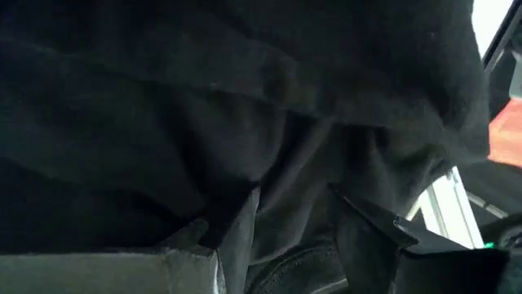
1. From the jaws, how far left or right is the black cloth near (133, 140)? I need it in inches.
left by 2.0
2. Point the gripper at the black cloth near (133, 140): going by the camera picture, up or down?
up
